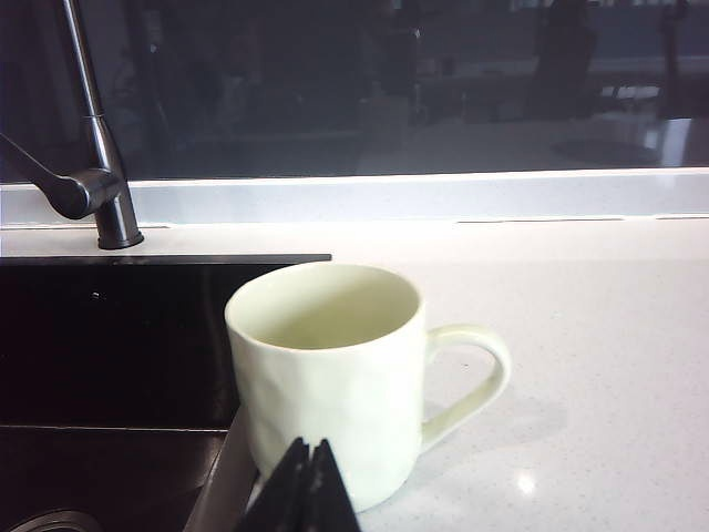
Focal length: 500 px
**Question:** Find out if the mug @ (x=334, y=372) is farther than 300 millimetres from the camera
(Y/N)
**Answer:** N

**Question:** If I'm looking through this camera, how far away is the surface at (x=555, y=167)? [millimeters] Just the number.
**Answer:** 594

